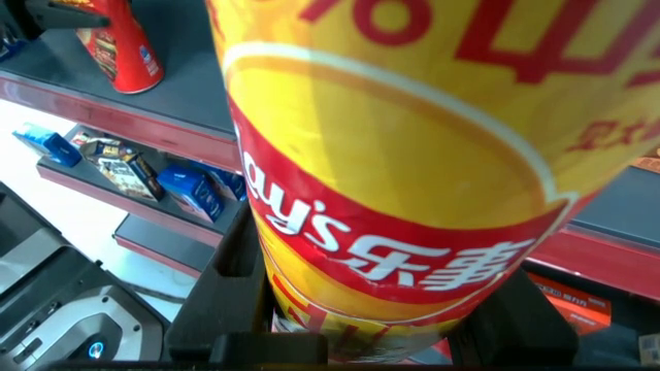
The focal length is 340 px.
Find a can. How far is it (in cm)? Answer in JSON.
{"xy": [118, 45], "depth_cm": 36.9}
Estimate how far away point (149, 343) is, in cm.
37.4
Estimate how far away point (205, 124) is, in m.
0.364
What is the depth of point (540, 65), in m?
0.033
